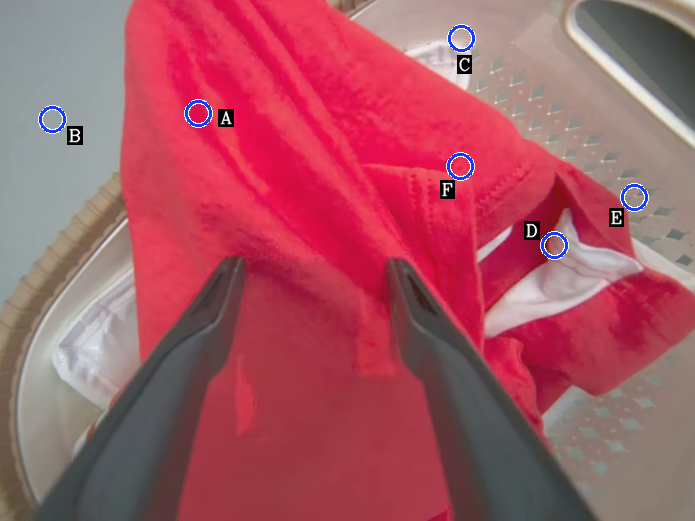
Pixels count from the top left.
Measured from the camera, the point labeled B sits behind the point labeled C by 0.070 meters.
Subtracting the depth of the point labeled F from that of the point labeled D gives 0.039 meters.
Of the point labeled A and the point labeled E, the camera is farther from the point labeled E.
